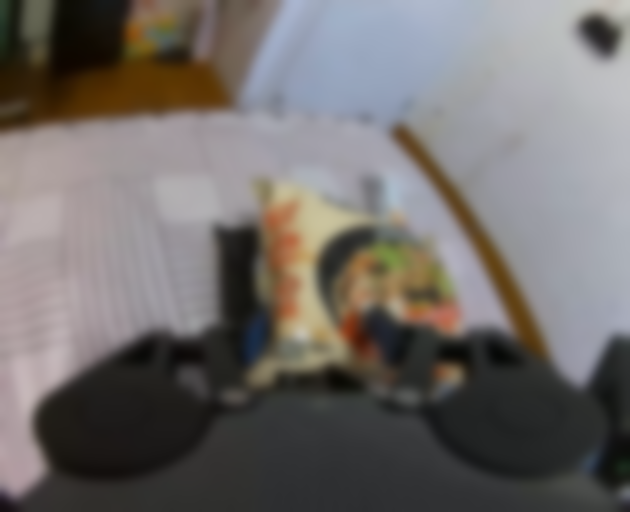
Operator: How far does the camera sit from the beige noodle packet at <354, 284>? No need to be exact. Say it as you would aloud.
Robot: Fifteen centimetres.
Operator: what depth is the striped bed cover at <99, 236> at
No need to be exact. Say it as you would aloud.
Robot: Seventeen centimetres.
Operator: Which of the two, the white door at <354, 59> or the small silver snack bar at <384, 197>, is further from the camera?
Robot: The white door.
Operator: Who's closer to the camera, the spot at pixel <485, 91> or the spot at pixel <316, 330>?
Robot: The spot at pixel <316, 330>.
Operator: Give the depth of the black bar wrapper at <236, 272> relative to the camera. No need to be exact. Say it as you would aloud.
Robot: Twenty centimetres.
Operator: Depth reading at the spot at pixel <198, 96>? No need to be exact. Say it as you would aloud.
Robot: One hundred six centimetres.
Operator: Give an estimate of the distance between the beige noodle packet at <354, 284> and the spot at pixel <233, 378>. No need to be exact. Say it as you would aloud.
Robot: Nine centimetres.
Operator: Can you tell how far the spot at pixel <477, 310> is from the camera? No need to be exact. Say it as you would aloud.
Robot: Thirty-two centimetres.
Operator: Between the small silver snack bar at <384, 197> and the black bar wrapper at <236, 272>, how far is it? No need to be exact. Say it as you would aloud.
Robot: Eighteen centimetres.
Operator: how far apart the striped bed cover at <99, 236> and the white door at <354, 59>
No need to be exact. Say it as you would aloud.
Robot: One hundred thirty centimetres.
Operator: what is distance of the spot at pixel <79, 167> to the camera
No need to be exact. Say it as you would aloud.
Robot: Nineteen centimetres.
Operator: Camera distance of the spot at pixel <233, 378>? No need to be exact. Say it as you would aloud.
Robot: Seven centimetres.
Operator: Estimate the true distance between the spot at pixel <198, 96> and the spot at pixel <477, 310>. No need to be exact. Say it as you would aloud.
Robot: One hundred twenty-four centimetres.
